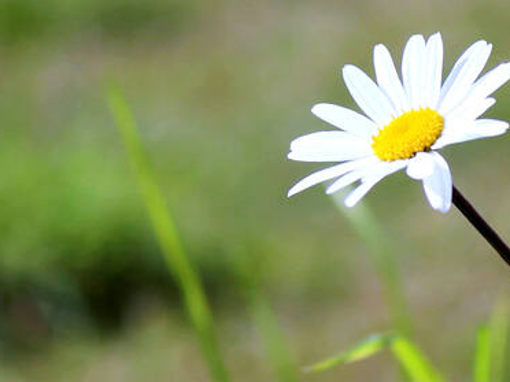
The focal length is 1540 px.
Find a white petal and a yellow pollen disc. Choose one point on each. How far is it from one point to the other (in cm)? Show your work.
White petal: pixel (329, 174), depth ≈ 26.3 cm
Yellow pollen disc: pixel (407, 134), depth ≈ 26.6 cm
Gap across the image ≈ 1.5 cm
Depth gap = 26.6 − 26.3 = 0.3 cm
Straight-line distance = √(gap across the image² + depth gap²) = √(1.5² + 0.3²) = 1.5 cm
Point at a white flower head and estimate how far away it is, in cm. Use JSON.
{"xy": [403, 121], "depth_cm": 27.2}
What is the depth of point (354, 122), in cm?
28.7
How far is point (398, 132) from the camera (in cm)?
26.9
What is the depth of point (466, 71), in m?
0.270
